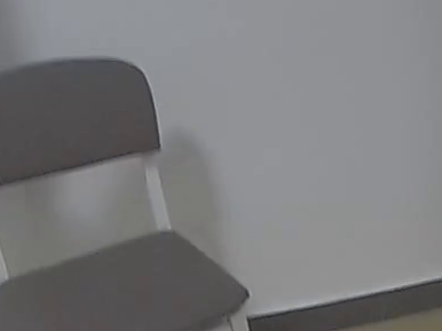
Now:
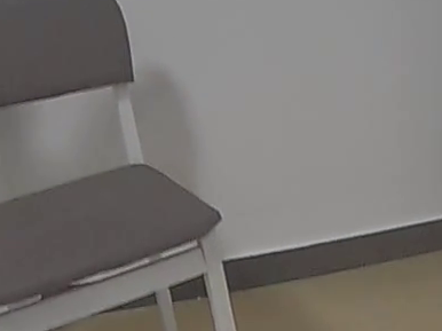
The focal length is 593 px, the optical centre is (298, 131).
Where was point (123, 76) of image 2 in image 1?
[150, 145]
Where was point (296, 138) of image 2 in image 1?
[318, 197]
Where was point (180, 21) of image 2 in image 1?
[204, 86]
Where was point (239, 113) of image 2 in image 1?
[263, 175]
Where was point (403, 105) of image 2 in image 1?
[423, 164]
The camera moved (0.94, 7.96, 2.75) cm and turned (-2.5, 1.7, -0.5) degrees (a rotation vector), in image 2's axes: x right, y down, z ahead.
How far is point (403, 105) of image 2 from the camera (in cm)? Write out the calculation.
Same point in image 1: (423, 164)
Lens distortion: small
Without the rotation = (423, 164) rotated by (2.5, -1.7, 0.5) degrees = (404, 139)
Disparity in y = 139 − 105 = 34 px
Pixels from centre = 139 − 131 = 8 px
Depth = (focal length × move down − pixels from centre × move ahead) / disparity = (593 × 7.96 − 8 × 2.75) / 34 = (4720.28 − 22) / 34 = 4698.28 / 34 = 138.2 cm
